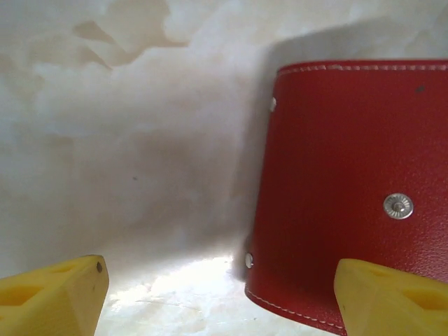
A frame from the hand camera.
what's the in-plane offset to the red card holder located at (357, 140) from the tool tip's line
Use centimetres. right by 5.2 cm / up by 3.6 cm
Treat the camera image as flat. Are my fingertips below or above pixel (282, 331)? above
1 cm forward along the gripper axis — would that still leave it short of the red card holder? yep
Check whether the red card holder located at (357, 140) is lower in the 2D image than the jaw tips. nope
